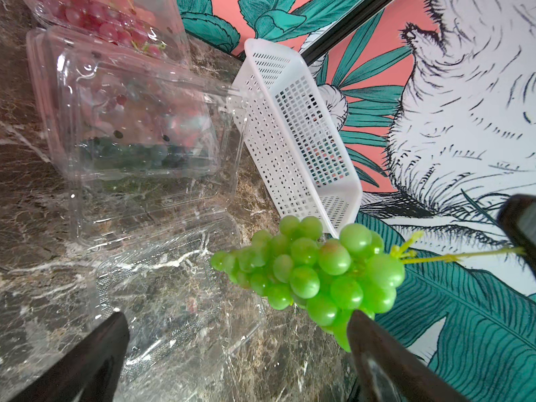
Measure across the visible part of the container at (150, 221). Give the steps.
Real size ≈ 23.7 cm
Edge pixels: (70, 224), (236, 183)
Size in pixels = √((236 - 70)² + (224 - 183)²) = 171 px
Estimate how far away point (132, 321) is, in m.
0.223
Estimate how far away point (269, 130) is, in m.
0.374
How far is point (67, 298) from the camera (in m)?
0.194
